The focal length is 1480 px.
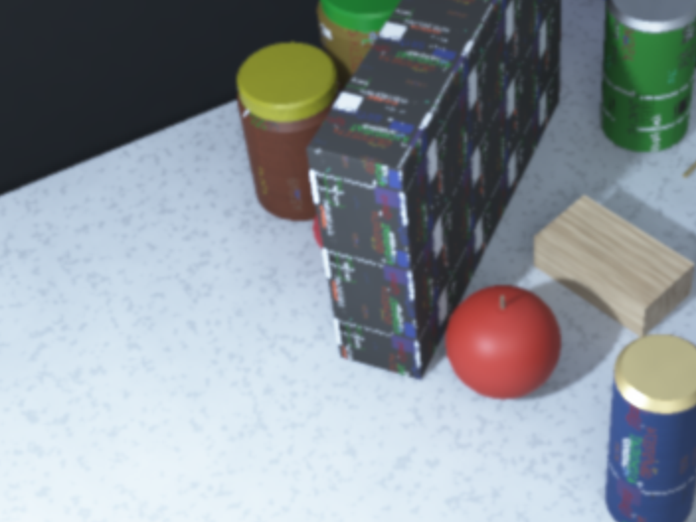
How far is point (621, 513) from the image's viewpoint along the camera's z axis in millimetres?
854

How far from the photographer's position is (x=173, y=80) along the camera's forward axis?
1464mm

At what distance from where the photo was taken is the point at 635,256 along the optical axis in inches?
38.26

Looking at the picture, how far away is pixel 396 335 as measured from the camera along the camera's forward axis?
0.931 m

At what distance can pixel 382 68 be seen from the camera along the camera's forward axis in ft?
2.867

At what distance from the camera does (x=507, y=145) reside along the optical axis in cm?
101.0

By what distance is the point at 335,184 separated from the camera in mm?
848

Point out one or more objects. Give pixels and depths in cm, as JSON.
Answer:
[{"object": "can", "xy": [655, 434], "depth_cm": 78.2}]

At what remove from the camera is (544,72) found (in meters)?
1.055
